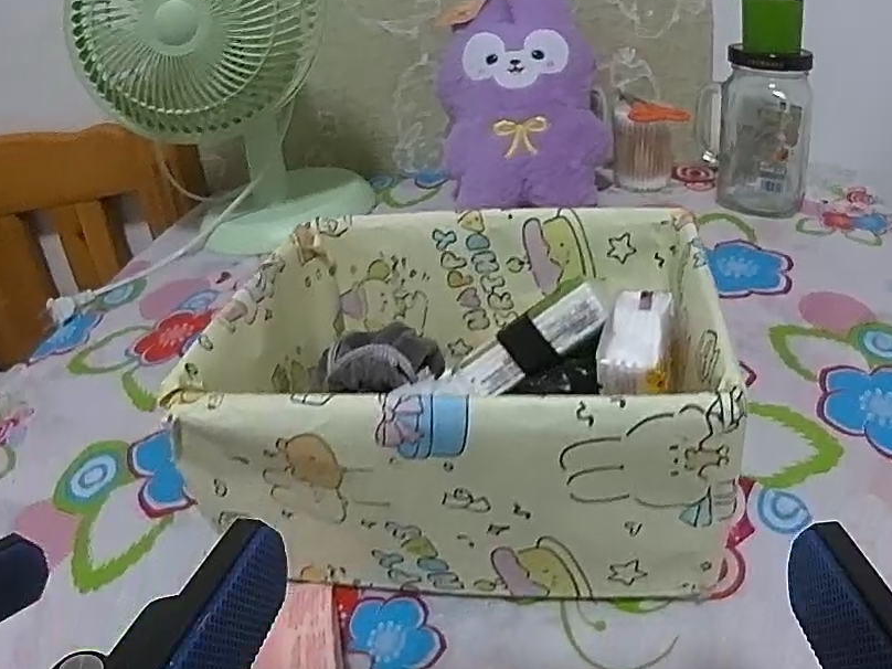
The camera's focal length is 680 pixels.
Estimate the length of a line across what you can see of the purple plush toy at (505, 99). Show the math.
Real size ≈ 13.1 cm
Edges: (440, 104), (590, 93)
Size in pixels = sqrt((590 - 440)^2 + (104 - 93)^2) = 150 px
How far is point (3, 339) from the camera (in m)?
0.80
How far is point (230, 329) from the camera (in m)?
0.25
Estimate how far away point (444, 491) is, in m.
0.21
